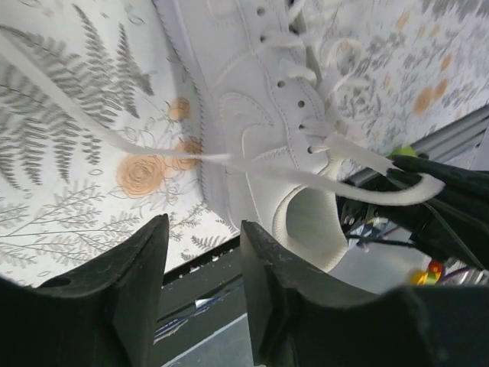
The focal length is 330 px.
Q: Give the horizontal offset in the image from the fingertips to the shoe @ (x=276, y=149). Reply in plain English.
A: Should be 41 mm right.
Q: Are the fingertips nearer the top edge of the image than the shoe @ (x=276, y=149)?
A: No.
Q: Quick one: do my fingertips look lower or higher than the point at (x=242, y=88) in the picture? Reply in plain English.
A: In the picture, the fingertips appear lower than the point at (x=242, y=88).
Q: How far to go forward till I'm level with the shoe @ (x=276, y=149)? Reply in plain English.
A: About 59 mm along the axis.
